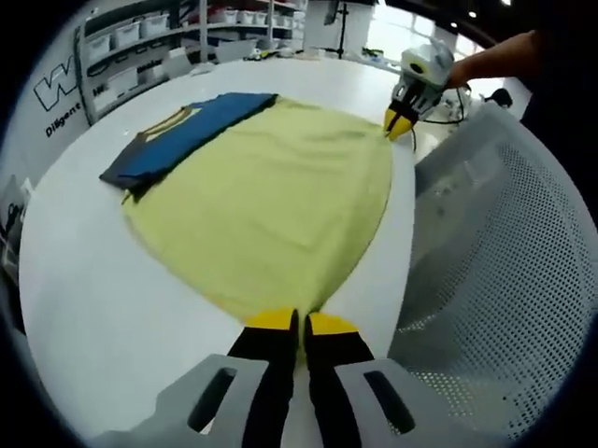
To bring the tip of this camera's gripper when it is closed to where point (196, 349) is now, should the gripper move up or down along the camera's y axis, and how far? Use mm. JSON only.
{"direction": "down", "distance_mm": 34}

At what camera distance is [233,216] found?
0.168 meters

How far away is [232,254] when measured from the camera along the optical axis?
146mm

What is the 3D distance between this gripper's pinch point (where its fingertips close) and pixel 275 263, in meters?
0.034

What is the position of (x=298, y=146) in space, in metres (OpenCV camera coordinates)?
(-0.006, -0.100, 0.241)

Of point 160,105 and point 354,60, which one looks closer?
point 160,105

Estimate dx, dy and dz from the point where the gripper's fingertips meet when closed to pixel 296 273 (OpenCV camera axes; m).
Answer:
(-0.002, -0.015, 0.016)

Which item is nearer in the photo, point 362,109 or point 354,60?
point 362,109

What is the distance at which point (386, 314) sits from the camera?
131 millimetres

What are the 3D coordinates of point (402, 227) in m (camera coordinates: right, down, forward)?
(0.099, 0.003, 0.181)

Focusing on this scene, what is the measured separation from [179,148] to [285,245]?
0.209 metres

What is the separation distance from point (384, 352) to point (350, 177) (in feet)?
0.575

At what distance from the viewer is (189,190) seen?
0.182 m

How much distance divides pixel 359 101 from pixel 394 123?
0.196 metres

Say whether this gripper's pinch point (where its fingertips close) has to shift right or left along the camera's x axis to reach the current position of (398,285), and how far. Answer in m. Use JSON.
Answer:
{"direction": "right", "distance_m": 0.082}

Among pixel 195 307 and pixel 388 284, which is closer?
pixel 195 307

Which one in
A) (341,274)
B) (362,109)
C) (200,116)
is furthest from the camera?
(362,109)

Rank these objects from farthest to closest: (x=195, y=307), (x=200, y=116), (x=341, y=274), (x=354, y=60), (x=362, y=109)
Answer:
(x=354, y=60) > (x=362, y=109) > (x=200, y=116) > (x=341, y=274) > (x=195, y=307)

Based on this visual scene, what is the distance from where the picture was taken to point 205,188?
186 millimetres

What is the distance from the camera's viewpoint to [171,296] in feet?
0.388

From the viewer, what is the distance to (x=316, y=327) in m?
0.090

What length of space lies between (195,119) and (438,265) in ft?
1.364

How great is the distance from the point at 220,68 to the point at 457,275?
1.237 m

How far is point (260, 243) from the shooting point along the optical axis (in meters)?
0.154

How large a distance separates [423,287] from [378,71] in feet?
5.396

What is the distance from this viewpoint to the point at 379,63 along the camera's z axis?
89.29 inches

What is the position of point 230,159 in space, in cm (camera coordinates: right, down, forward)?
(-8.7, -7.7, 21.8)
